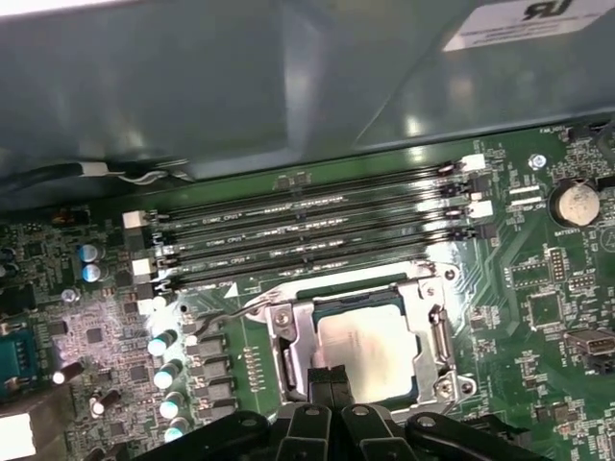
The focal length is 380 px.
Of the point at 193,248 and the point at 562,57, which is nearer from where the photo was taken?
the point at 562,57

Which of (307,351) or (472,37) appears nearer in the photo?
(472,37)

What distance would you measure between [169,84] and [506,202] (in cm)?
16.4

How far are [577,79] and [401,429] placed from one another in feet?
0.38

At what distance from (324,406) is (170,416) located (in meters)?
0.09

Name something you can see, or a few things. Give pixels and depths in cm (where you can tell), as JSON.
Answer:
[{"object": "thin wire lever", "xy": [218, 316]}, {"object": "cpu", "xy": [370, 351], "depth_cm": 17.3}, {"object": "cover", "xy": [304, 332], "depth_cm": 17.2}, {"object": "coin battery", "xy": [573, 203], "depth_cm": 17.9}]

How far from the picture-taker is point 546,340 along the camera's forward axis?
0.18 m

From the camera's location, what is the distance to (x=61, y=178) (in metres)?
0.12

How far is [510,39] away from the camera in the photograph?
78 millimetres

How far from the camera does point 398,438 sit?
0.09 m

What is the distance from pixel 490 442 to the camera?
9.7cm

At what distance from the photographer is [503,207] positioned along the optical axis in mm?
183

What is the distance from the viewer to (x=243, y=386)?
7.03 inches

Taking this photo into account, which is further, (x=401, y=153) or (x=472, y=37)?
(x=401, y=153)

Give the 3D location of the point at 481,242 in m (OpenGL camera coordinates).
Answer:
(0.085, -0.004, -0.183)

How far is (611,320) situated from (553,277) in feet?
0.12

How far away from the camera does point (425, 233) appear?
0.18 meters

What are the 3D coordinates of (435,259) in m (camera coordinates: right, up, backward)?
(0.062, -0.012, -0.181)
